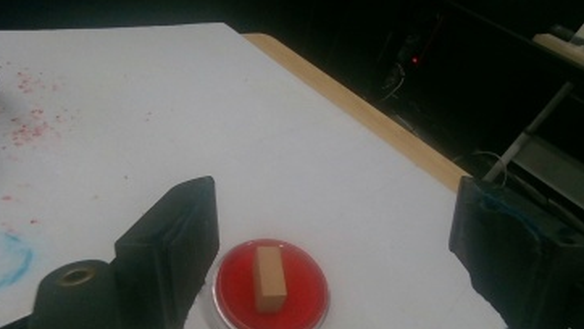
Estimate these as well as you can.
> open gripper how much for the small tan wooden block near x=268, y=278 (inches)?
0.7
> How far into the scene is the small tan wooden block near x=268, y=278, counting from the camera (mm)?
212
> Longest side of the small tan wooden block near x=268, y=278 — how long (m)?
0.040
